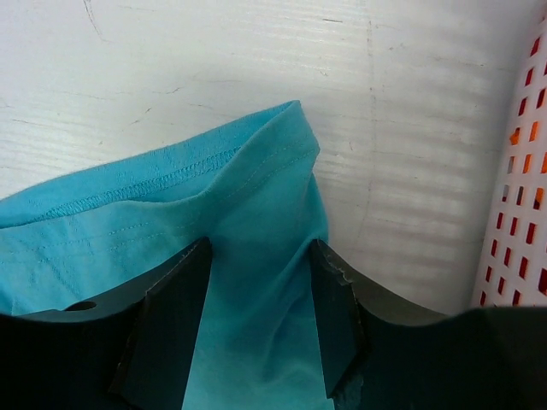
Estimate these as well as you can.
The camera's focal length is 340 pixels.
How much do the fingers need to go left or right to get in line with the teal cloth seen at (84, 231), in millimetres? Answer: left by 78 mm
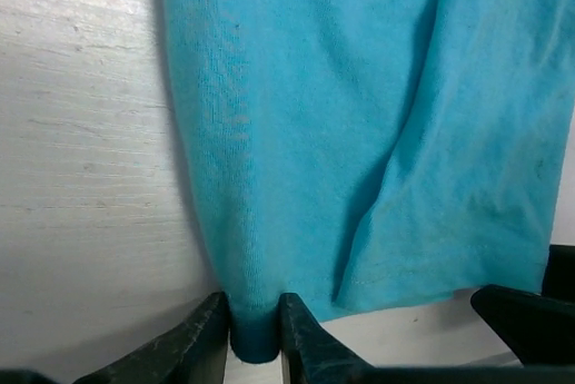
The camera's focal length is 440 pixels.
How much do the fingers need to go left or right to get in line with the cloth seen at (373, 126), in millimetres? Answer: right by 41 mm
